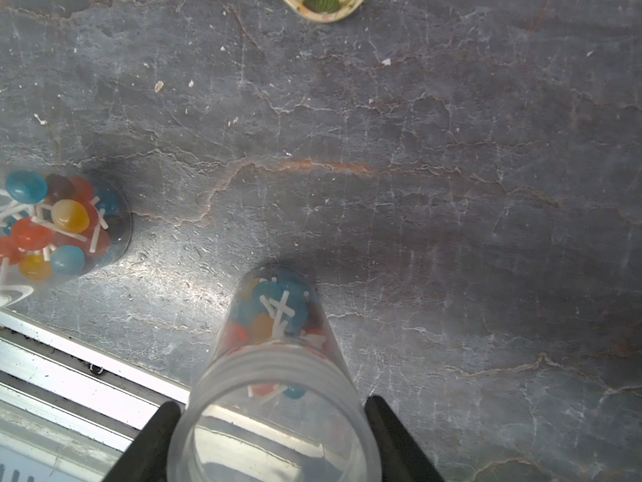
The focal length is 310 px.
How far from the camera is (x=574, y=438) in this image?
235 millimetres

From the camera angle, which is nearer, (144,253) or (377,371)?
(144,253)

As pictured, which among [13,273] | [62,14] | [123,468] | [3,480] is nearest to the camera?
[123,468]

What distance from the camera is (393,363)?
0.212 meters

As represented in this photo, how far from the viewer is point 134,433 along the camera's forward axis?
0.194 meters

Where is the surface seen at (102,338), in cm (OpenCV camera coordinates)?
(-14.4, 6.0, 18.4)

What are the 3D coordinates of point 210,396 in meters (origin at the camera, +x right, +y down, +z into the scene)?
(-0.028, 0.037, 0.075)

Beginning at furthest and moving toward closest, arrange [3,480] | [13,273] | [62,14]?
[3,480]
[62,14]
[13,273]

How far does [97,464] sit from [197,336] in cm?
11.4

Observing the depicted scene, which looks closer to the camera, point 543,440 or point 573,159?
point 573,159

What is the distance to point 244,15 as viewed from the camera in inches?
6.86

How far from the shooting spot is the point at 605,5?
0.200 meters

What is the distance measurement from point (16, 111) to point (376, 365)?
0.882ft

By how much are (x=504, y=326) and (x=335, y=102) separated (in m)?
0.167

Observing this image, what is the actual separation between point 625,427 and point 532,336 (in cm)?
8.7

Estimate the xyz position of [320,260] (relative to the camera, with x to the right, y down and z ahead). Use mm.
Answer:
(-2, 11, 197)

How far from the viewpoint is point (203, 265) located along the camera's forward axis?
0.615ft

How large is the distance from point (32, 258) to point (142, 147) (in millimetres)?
88

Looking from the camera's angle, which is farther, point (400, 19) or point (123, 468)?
point (400, 19)

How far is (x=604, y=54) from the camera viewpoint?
20.4cm

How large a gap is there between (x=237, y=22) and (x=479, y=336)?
23.0cm

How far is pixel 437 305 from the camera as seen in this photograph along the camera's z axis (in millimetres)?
211

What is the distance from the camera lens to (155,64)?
170 mm
